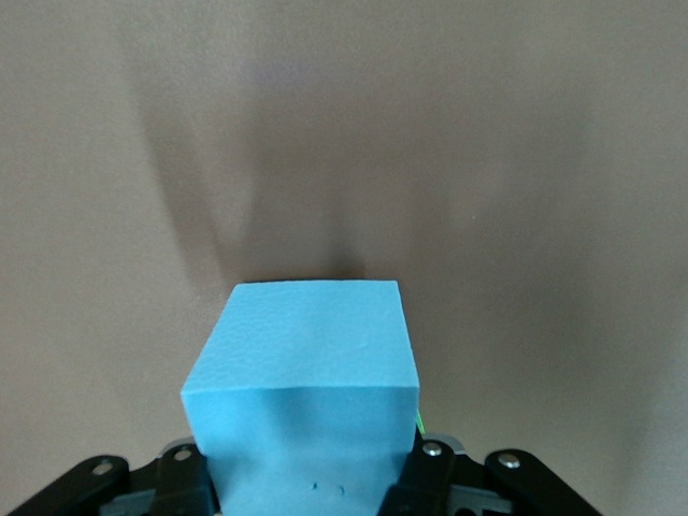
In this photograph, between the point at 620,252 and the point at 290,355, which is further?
the point at 620,252

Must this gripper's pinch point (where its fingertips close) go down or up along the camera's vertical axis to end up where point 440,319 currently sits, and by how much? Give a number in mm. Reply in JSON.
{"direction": "up", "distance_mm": 35}

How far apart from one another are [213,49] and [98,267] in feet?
0.295

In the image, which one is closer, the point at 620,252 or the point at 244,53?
the point at 244,53

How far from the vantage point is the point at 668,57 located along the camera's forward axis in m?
0.133

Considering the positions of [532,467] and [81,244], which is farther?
[81,244]

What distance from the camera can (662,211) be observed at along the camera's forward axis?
0.511 feet

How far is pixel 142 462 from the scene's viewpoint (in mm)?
192

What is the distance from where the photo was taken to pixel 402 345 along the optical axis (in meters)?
0.112

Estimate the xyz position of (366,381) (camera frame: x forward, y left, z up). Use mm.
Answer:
(99, -5, -29)

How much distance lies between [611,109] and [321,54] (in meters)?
0.098

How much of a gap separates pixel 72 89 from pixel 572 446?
10.29 inches

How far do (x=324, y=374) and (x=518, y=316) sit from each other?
0.106 meters

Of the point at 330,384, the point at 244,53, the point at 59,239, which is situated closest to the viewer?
the point at 330,384

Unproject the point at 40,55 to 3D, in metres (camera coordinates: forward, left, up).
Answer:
(0.125, 0.093, 0.062)

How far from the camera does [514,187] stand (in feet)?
0.488

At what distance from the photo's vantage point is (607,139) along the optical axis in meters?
0.143

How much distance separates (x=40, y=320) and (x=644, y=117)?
0.234 m

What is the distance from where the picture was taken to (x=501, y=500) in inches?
3.95

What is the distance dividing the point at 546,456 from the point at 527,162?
0.507ft

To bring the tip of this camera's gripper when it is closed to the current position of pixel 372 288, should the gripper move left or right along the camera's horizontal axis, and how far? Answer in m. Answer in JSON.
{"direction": "right", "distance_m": 0.020}

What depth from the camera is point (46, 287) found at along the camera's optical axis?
156mm

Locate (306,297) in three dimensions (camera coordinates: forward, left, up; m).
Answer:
(0.139, 0.013, -0.012)

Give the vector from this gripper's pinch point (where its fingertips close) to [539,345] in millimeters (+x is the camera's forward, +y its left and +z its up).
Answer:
(16, -95, 22)

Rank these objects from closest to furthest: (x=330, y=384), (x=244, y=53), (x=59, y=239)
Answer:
1. (x=330, y=384)
2. (x=244, y=53)
3. (x=59, y=239)

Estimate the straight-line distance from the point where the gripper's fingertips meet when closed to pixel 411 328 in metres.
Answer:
0.050

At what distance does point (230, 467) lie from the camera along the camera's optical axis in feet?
0.355
